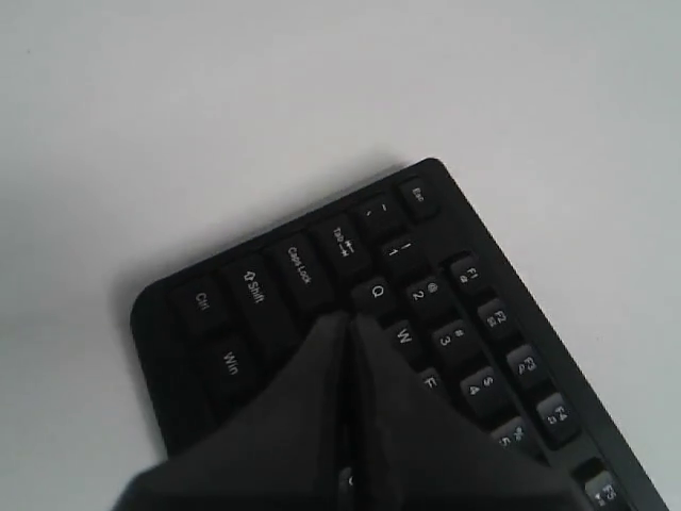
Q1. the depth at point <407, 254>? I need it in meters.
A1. ~0.206 meters.

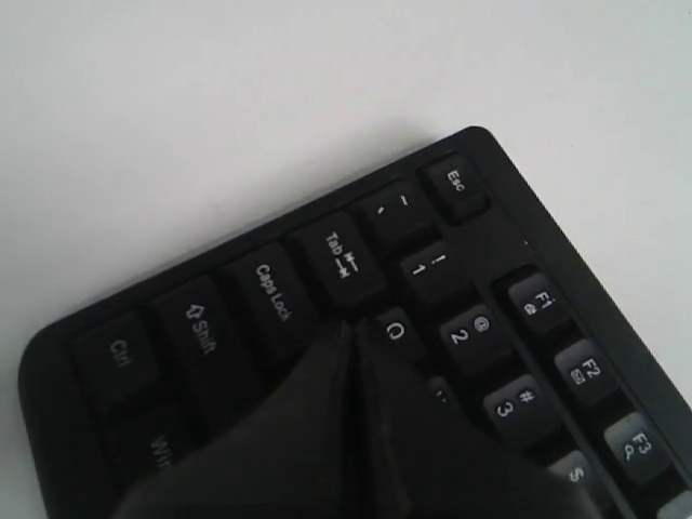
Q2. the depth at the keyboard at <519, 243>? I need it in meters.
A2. ~0.141 meters.

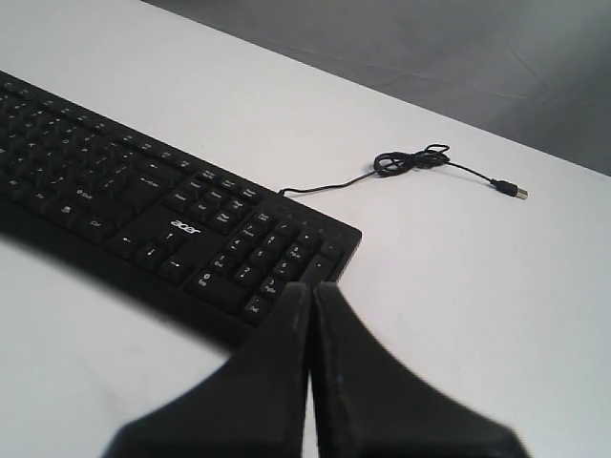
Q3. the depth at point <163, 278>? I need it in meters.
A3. ~0.299 meters.

